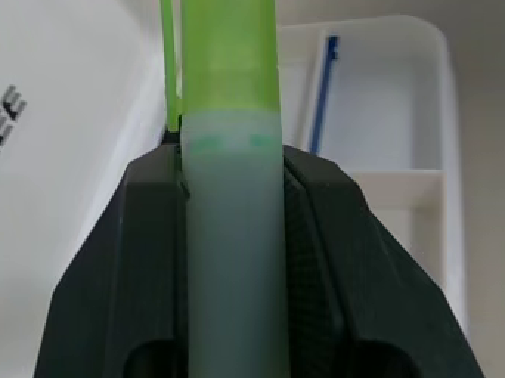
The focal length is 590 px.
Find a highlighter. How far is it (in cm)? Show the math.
Location: (228, 154)
Edges: (187, 193), (282, 191)
Apparent span = √((282 - 187)² + (193 - 191)²) = 95 px
Real span ≈ 1.4 cm
Depth = focal length · real span / apparent span = 590 · 1.4 / 95 = 8.7 cm
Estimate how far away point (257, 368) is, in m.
0.077
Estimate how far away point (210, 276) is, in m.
0.079
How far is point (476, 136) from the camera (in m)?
0.160
